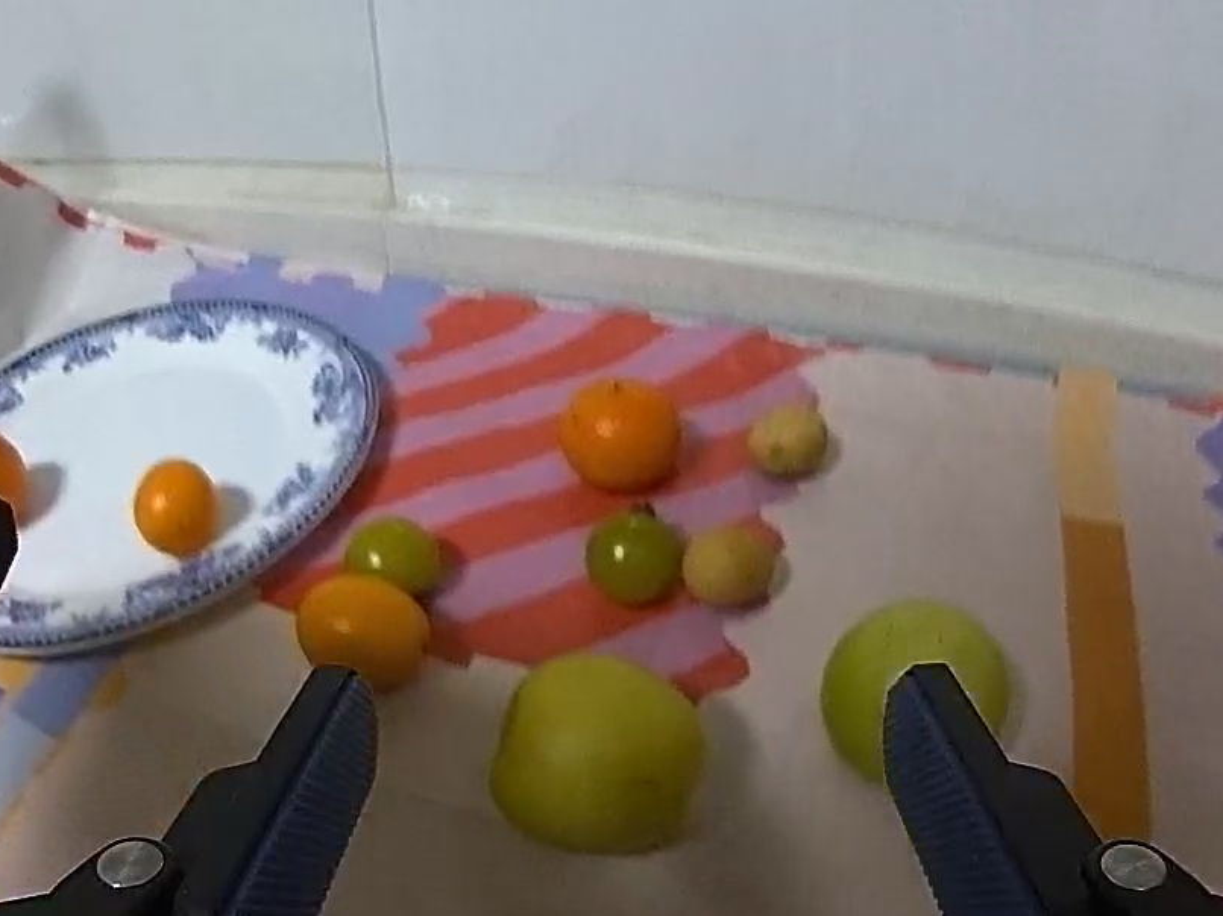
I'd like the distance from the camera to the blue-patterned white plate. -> About 37.2 cm.
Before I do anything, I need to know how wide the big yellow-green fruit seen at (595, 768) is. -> About 4.6 cm.
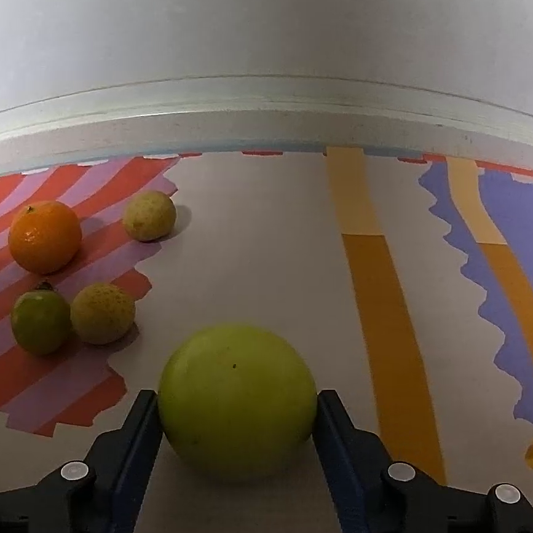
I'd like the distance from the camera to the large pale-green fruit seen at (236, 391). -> About 9.5 cm.
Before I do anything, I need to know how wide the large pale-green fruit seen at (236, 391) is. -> About 4.4 cm.
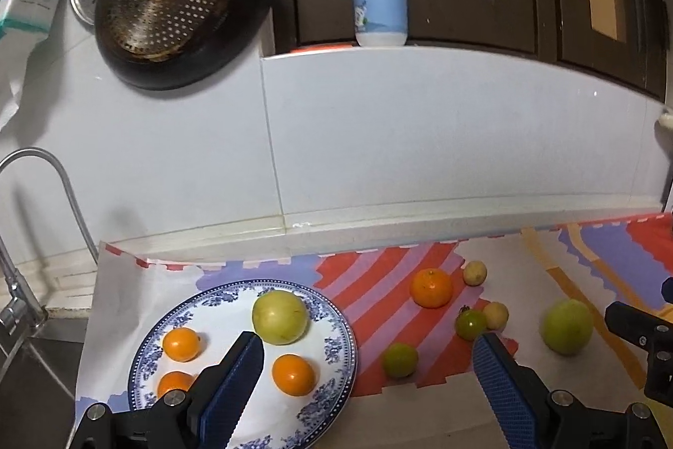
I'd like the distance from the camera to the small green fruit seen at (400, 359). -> About 22.9 cm.
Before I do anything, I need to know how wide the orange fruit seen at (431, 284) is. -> About 4.2 cm.
